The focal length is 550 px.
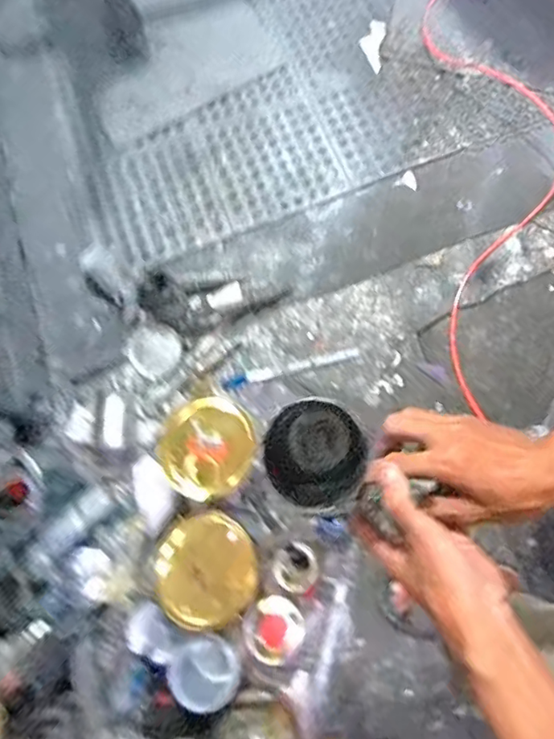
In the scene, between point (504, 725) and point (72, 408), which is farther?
point (72, 408)

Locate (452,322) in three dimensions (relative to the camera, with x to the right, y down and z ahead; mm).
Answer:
(395, -115, 1199)

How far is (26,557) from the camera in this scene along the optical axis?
42.69 inches

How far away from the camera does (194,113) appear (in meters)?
1.33

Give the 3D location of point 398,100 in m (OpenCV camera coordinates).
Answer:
(0.319, -0.712, 1.302)

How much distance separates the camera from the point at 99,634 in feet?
3.65

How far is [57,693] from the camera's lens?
1019mm

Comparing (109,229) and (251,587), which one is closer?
(251,587)

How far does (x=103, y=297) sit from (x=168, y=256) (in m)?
0.17

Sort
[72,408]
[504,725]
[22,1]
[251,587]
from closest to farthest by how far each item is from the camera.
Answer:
[504,725], [251,587], [72,408], [22,1]

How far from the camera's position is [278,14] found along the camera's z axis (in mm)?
1365

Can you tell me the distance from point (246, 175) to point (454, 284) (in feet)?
1.87

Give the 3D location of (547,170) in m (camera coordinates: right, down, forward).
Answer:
(0.676, -0.496, 1.233)

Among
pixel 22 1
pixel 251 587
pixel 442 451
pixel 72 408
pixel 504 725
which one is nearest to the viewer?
pixel 504 725

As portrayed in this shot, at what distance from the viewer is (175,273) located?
3.898 ft

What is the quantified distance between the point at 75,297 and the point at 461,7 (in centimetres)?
122.3

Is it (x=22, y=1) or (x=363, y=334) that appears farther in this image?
(x=22, y=1)

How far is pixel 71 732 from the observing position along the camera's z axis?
3.377ft

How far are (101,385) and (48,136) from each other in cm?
63.9

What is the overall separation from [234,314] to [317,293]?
0.634ft

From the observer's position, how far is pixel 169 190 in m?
1.31

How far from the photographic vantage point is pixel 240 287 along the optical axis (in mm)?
1226

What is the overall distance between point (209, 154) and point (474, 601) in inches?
46.30
